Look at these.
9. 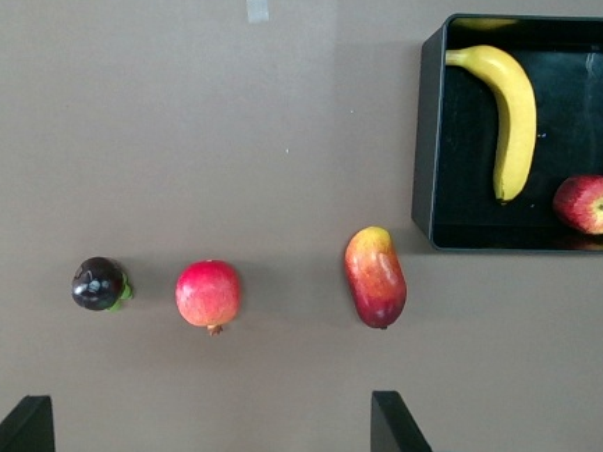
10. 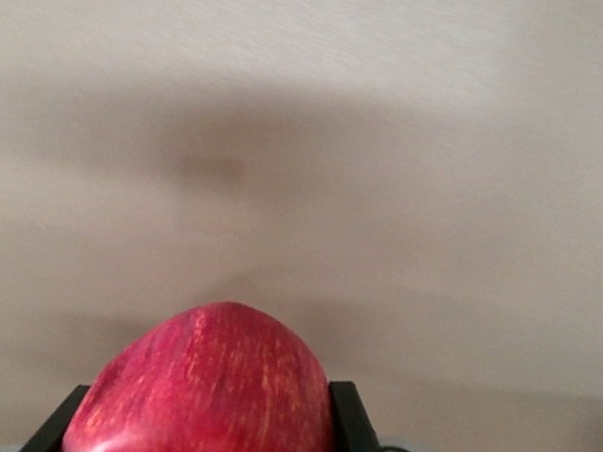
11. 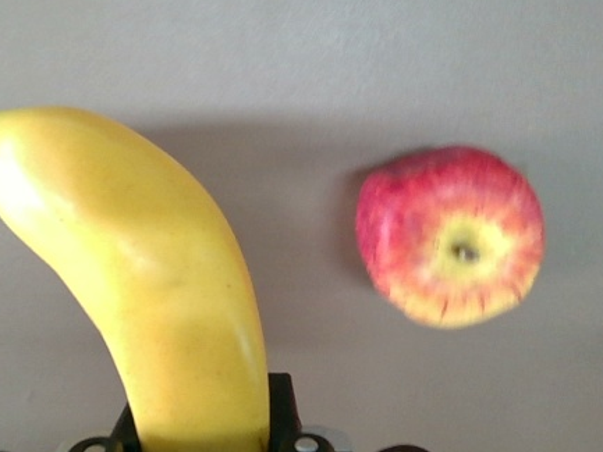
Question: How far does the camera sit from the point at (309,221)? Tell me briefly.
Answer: 25.4 centimetres or so.

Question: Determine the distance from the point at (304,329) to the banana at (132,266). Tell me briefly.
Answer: roughly 16.1 centimetres

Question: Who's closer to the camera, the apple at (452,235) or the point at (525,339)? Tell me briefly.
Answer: Looks like the apple at (452,235).

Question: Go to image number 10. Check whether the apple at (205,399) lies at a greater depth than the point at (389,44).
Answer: no

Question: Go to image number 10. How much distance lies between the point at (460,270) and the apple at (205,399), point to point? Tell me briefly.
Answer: Looks like 13.6 centimetres.

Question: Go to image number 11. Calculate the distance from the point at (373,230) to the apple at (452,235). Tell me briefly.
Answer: Approximately 2.8 centimetres.

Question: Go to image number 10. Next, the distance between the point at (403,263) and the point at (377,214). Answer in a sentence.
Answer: I'd say 2.2 centimetres.

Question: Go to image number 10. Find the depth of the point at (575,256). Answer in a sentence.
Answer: I'd estimate 21.4 centimetres.

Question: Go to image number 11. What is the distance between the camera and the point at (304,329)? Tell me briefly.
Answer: About 26.7 centimetres.

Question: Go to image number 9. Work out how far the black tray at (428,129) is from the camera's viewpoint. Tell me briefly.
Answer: About 59.9 centimetres.

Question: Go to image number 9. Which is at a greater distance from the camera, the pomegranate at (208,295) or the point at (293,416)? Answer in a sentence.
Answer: The point at (293,416) lies farther out.

